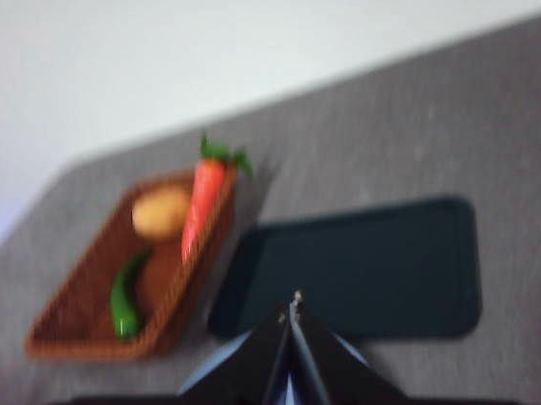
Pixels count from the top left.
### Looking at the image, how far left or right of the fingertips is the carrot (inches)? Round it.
left: 4

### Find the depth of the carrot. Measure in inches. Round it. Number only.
22

